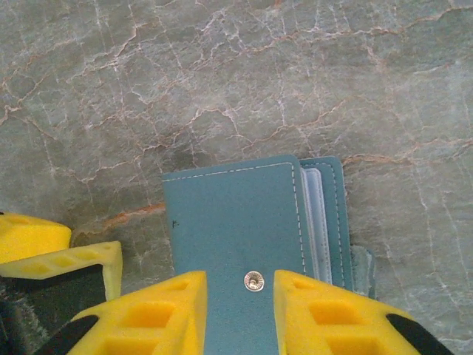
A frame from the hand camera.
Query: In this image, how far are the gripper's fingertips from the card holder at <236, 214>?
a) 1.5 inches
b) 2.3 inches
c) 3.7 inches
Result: a)
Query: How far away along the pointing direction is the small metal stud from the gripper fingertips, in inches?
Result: 0.9 inches.
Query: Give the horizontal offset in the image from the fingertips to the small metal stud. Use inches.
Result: Right: 0.2 inches.
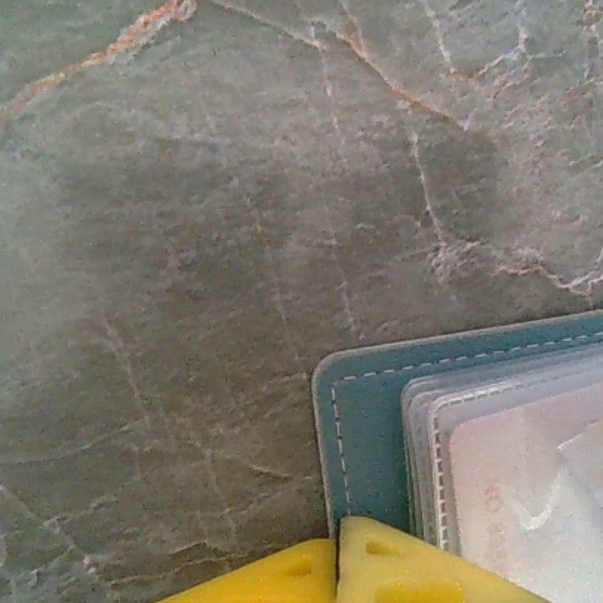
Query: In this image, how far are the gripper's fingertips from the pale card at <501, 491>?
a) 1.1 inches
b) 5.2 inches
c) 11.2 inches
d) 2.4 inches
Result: a)
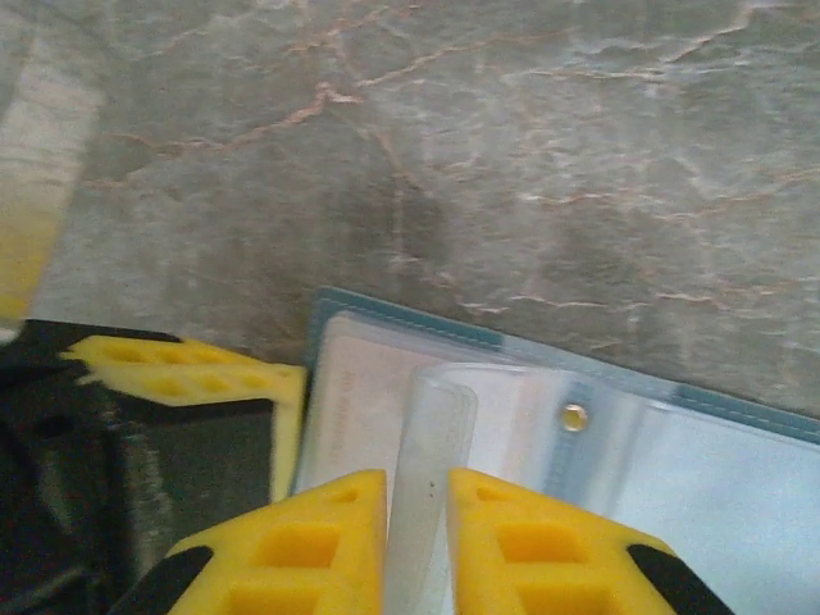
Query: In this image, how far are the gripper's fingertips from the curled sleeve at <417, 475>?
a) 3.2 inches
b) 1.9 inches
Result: b)
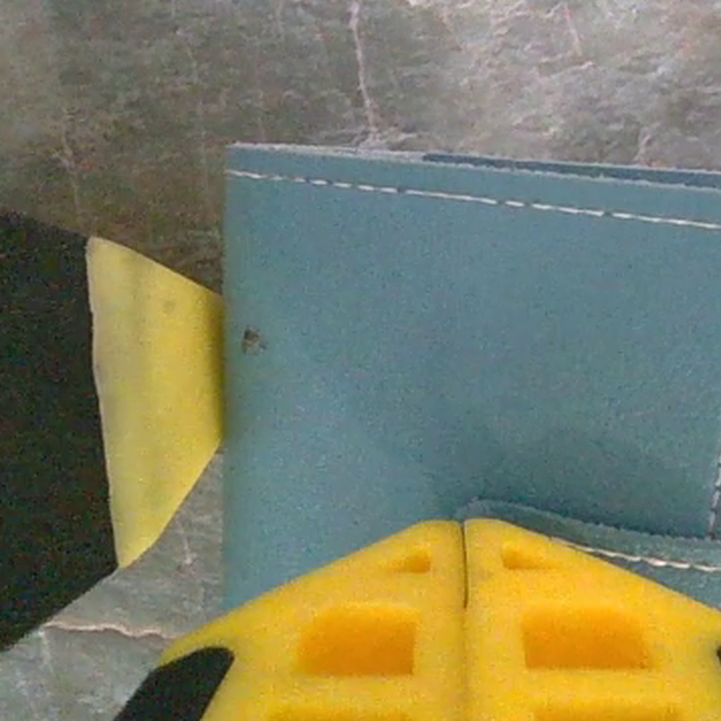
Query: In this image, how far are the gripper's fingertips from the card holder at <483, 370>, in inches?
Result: 0.9 inches.
